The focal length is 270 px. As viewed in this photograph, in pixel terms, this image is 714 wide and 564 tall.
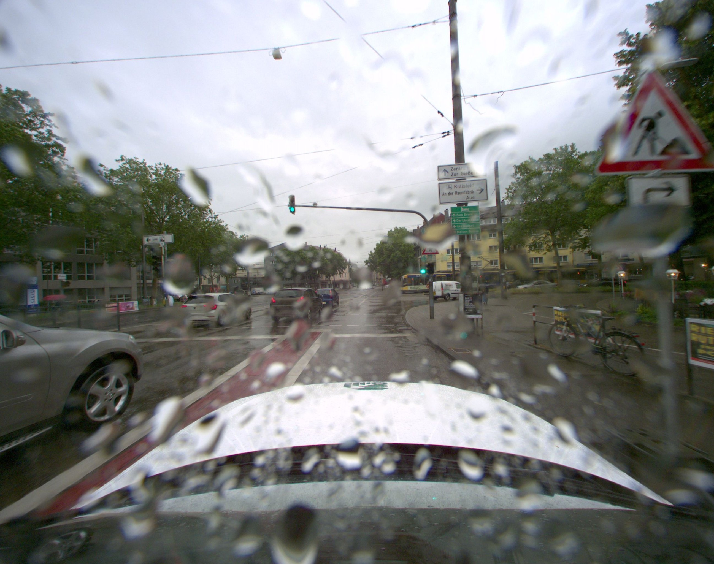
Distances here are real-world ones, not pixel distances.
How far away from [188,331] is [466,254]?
11159 mm

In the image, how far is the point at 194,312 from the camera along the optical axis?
1096cm

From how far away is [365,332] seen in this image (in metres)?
8.97

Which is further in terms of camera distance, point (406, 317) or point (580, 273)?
point (580, 273)

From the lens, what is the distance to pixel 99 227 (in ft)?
111

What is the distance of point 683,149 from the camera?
1.93 m

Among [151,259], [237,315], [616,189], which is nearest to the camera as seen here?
[616,189]

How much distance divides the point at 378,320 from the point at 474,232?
551 cm

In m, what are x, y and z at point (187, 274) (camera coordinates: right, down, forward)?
(-7.21, -0.23, 11.02)

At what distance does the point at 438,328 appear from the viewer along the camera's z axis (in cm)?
953

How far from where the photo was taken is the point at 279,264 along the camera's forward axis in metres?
76.8

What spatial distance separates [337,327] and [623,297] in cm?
1529

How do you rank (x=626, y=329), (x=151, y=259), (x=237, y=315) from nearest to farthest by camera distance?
(x=626, y=329)
(x=237, y=315)
(x=151, y=259)

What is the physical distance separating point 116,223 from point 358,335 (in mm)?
37850

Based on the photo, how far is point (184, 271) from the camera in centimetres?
1079

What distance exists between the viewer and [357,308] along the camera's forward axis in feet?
62.9

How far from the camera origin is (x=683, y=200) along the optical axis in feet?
41.8

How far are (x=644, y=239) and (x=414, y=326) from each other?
47.1 ft

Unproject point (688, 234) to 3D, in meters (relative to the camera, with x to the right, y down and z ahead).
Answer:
(15.50, -2.17, 12.70)

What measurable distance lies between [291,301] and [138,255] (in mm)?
36694

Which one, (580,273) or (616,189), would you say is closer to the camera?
(616,189)

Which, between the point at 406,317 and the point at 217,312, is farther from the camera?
the point at 406,317

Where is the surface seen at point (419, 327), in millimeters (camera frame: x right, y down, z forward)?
(2122, 1720, 9947)
